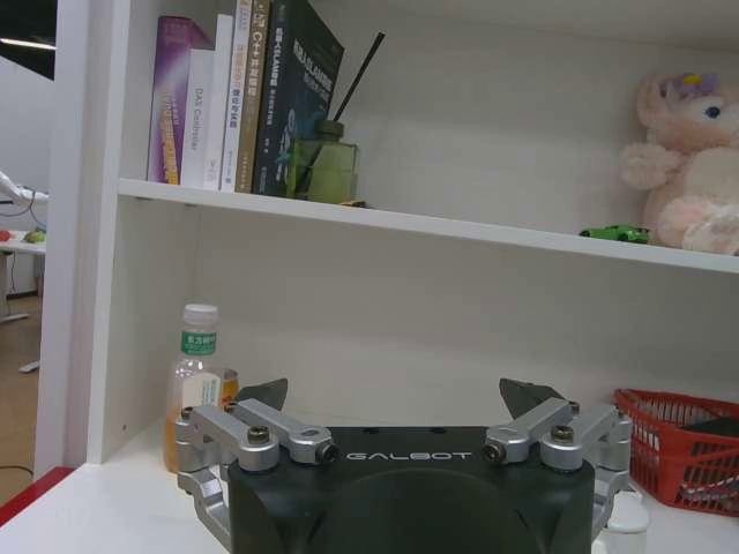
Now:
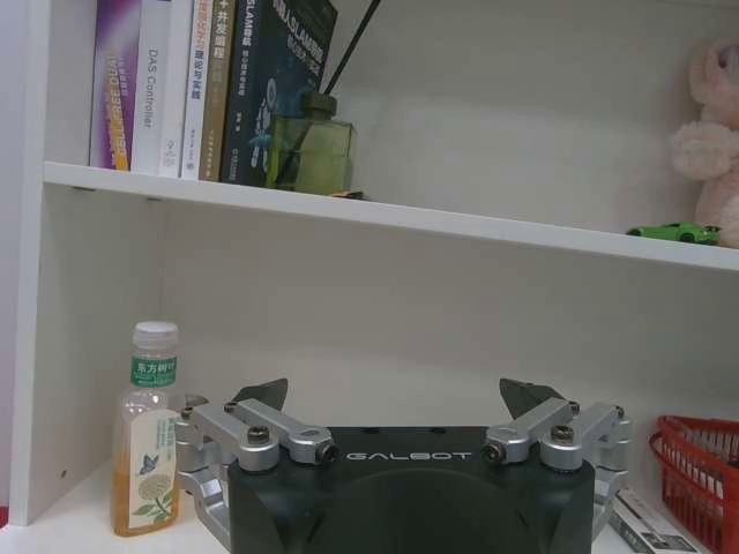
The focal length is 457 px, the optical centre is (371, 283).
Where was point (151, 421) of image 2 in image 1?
[198, 382]
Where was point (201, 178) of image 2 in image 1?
[236, 190]
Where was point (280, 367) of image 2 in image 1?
[294, 348]
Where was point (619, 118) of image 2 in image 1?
[581, 137]
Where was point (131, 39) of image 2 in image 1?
[181, 80]
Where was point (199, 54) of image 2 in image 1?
[236, 92]
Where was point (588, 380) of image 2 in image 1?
[557, 359]
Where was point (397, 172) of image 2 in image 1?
[394, 182]
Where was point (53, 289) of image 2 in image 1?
[121, 277]
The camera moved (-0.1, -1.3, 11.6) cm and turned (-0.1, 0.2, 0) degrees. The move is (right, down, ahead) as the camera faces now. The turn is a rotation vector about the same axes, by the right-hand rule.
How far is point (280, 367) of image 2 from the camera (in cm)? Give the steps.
Match in image 1: (294, 348)
Lens distortion: small
Corrected for the turn = (294, 348) rotated by (0.1, -0.2, 0) degrees = (292, 347)
Parallax in y = 347 − 367 = -20 px
Pixels from centre = 347 − 283 = 64 px
Depth = (focal length × move down − pixels from centre × move ahead) / parallax = (457 × (-1.3) − 64 × 11.6) / (-20) = (-594.1 − 742.4) / (-20) = -1336.5 / (-20) = 66.8 cm
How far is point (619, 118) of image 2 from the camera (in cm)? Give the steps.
Match in image 1: (581, 137)
Lens distortion: small
Corrected for the turn = (581, 137) rotated by (0.1, -0.2, 0) degrees = (579, 136)
Parallax in x = 579 − 619 = -40 px
Pixels from centre = 579 − 371 = 208 px
Depth = (focal length × move right − pixels from centre × move ahead) / parallax = (457 × (-0.1) − 208 × 11.6) / (-40) = (-45.7 − 2412.8) / (-40) = -2458.5 / (-40) = 61.5 cm
